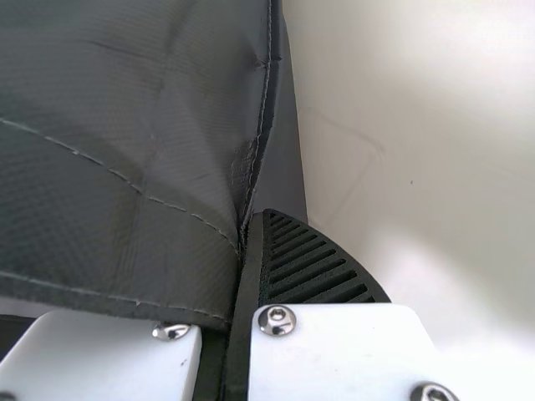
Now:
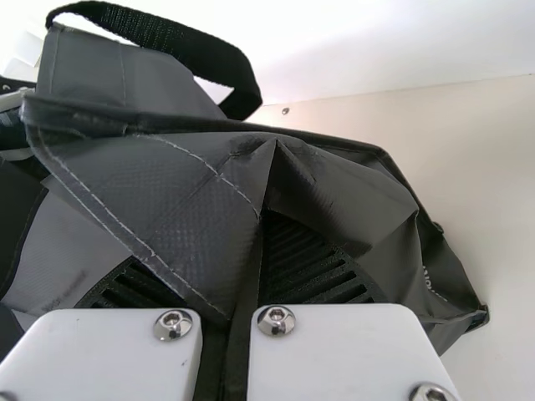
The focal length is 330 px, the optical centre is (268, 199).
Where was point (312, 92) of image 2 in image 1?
out of view
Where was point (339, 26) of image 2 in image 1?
out of view
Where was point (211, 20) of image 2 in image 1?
out of view
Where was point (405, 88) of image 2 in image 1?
out of view
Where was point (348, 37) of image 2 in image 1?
out of view
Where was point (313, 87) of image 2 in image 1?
out of view
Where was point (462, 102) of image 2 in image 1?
out of view
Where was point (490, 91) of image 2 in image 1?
out of view
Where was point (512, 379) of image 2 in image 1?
out of view
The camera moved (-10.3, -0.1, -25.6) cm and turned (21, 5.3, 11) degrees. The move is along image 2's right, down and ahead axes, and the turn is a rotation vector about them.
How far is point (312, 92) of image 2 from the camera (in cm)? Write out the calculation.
Same point in image 1: out of view, so can't triangulate
Depth by eye ≈ 56.9 cm
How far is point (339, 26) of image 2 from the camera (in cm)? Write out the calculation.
Same point in image 1: out of view, so can't triangulate
Depth by eye ≈ 40.2 cm
